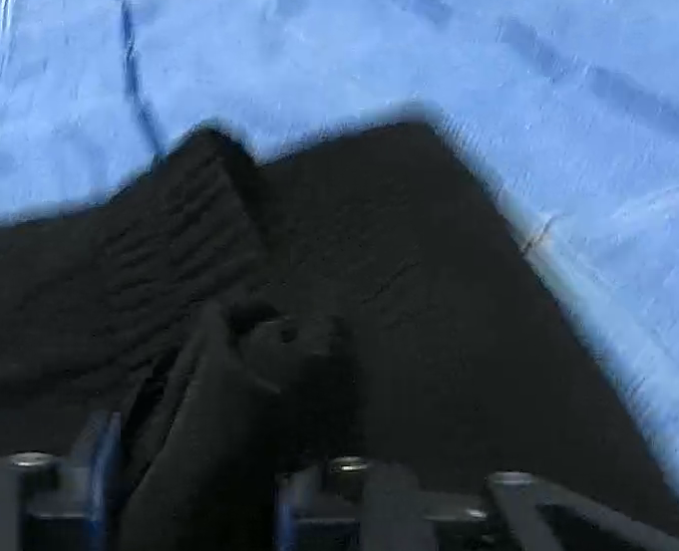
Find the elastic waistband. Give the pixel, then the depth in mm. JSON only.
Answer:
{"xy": [191, 229], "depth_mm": 212}

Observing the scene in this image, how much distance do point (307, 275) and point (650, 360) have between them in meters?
0.100

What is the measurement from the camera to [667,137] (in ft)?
0.962

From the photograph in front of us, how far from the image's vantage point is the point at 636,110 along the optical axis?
1.035 ft

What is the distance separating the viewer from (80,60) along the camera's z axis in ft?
1.584

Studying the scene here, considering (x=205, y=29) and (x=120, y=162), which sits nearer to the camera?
(x=120, y=162)

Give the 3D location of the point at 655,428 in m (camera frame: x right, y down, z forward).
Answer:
(0.082, 0.039, 0.177)

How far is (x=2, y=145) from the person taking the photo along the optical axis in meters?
0.378

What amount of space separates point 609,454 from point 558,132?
19.4cm

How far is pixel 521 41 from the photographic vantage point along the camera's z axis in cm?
39.8

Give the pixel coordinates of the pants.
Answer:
(229, 391)

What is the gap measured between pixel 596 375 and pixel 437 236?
2.47 inches

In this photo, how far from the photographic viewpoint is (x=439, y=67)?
38.4 centimetres

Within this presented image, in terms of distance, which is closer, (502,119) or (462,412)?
(462,412)

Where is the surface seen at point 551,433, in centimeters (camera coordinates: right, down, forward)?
(4.6, 3.4, 15.4)

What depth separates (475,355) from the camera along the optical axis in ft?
0.570

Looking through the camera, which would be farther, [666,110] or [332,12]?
[332,12]

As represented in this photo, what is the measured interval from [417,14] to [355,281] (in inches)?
12.70

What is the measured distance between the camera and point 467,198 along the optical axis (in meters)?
0.238
